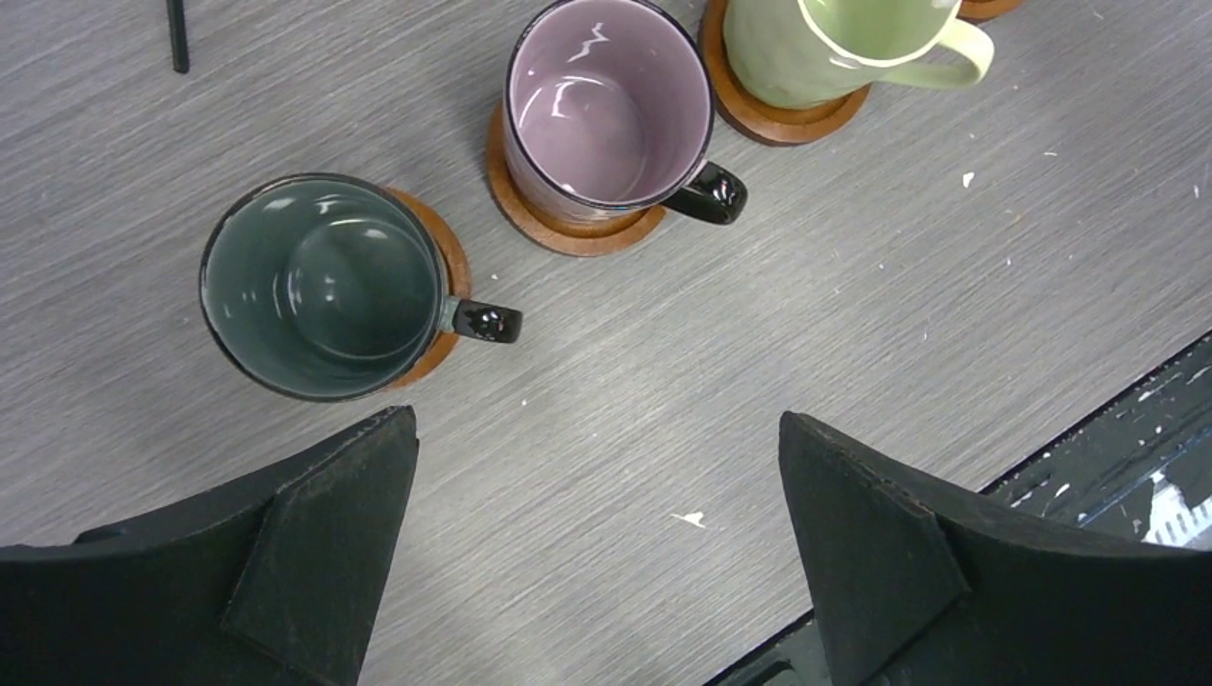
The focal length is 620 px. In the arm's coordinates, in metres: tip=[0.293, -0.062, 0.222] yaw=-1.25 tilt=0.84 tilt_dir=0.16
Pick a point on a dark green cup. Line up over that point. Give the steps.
Dark green cup: at (322, 286)
Spot straight below the gripper: (536, 363)
Offset right in the image: about -0.110 m
Offset up in the image: about 0.042 m
Image right, in the arm's axes = (cos(yaw), sin(yaw)) = (cos(-1.25), sin(-1.25)) = (0.315, -0.949)
Image up, in the arm's axes = (-sin(yaw), cos(yaw)) = (0.949, 0.315)
Move = offset right * image right + offset up * image up = -0.110 * (0.315, -0.949) + 0.042 * (0.949, 0.315) = (0.005, 0.118) m
Goal = tip + move = (0.293, -0.062) + (0.005, 0.118) = (0.298, 0.056) m
Length of the move = sqrt(0.005^2 + 0.118^2) = 0.118 m
Lined up to begin with (within 0.02 m)? 0.118 >= 0.02, so no
